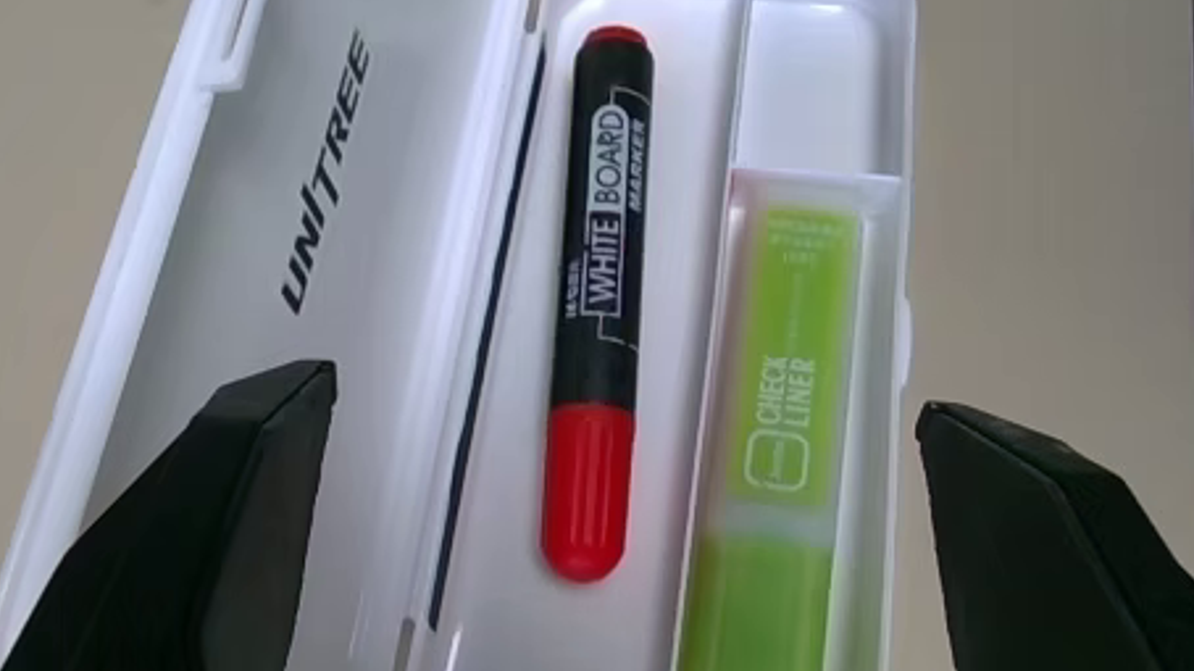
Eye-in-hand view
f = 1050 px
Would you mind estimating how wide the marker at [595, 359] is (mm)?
17 mm
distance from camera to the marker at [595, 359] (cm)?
21.0 cm
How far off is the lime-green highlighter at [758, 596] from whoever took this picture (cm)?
19.1 cm
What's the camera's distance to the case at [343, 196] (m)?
0.187 m
